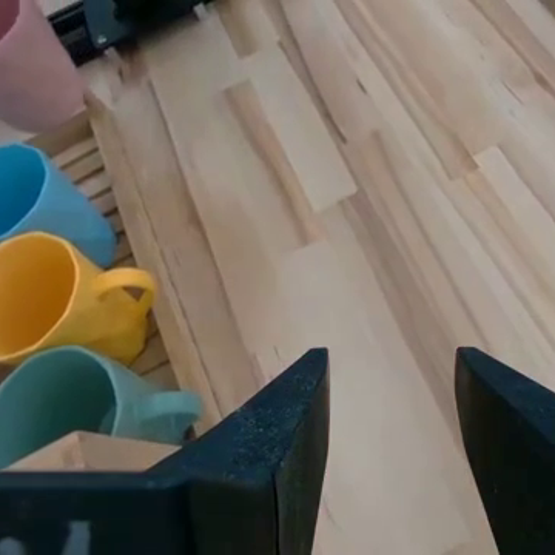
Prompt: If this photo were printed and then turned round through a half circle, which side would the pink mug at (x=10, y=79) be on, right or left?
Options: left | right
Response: right

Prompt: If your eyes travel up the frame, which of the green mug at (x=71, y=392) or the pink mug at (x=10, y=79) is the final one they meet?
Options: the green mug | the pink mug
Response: the pink mug

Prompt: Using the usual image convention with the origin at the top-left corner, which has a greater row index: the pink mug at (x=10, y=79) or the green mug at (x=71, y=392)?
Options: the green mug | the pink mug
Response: the green mug

